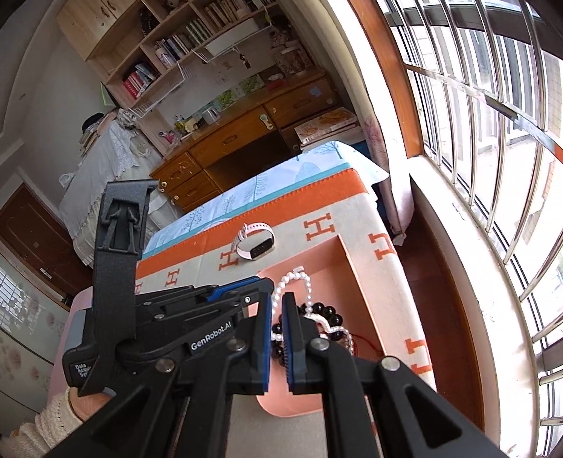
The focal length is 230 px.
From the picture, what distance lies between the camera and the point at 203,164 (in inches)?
48.66

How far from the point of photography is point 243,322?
9.3 centimetres

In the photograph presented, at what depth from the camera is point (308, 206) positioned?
1.308 ft

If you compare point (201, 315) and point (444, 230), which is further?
point (444, 230)

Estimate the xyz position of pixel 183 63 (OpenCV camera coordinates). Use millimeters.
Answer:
(-584, -1019, 1044)

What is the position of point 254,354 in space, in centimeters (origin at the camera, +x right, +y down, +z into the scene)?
(-0.9, 4.4, 7.2)

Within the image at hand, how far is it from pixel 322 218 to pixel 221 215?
0.891 ft

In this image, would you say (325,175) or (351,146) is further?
(351,146)

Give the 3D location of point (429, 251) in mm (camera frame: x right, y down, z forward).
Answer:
(643, 89, 848)

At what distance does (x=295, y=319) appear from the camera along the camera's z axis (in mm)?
92

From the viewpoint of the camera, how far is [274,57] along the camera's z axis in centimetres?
116.4

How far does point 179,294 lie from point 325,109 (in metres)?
1.077

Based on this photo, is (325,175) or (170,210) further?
(170,210)

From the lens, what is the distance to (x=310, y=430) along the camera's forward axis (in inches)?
6.55

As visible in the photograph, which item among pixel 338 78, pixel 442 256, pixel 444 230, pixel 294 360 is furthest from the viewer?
pixel 338 78

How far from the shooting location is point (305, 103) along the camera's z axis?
38.63 inches

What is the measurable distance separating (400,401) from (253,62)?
5.527ft

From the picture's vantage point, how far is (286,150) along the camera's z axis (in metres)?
1.317

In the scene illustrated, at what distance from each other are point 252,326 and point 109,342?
0.250 ft

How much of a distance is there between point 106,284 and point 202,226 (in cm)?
48.5

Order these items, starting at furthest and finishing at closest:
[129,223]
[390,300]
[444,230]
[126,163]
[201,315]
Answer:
[126,163]
[444,230]
[390,300]
[201,315]
[129,223]

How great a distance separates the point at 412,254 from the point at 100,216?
3.429ft

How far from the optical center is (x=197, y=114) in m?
1.498
